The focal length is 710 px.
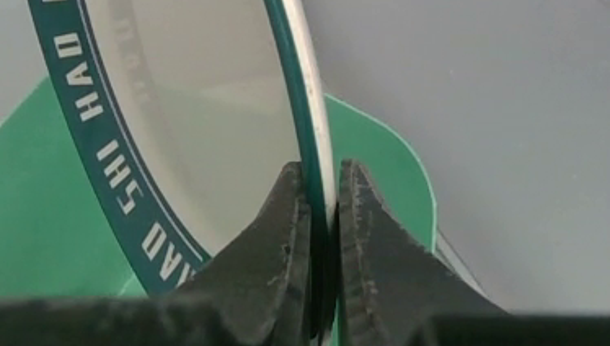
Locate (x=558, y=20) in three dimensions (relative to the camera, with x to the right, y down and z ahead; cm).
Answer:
(15.7, -9.4, 42.3)

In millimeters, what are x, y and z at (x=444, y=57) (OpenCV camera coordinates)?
(109, -90, 538)

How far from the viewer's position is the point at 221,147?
19.2 centimetres

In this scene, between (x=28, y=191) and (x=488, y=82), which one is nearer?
(x=28, y=191)

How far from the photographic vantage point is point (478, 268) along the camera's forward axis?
1.994 ft

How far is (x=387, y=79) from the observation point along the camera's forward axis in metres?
0.619

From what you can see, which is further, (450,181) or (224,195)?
(450,181)

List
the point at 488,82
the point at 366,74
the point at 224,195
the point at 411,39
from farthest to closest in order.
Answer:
the point at 366,74 > the point at 411,39 > the point at 488,82 > the point at 224,195

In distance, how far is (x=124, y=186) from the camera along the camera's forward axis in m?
0.220

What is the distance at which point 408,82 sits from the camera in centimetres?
59.4

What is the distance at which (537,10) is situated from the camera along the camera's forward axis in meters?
0.436

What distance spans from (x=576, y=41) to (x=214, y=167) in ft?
0.991

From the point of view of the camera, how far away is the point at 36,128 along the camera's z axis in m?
0.350

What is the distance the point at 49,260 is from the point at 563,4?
0.331 m

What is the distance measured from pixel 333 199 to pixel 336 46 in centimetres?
57.1

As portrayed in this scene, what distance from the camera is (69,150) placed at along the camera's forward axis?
371 mm

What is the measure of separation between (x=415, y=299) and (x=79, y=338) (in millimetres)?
50

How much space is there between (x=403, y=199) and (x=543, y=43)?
16.6cm

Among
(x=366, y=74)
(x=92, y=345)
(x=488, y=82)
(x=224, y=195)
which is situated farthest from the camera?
(x=366, y=74)

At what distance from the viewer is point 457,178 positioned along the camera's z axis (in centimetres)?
58.6

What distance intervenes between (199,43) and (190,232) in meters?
0.062

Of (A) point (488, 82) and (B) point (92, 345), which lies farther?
(A) point (488, 82)

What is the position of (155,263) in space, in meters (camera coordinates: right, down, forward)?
(-0.044, 0.027, 0.217)
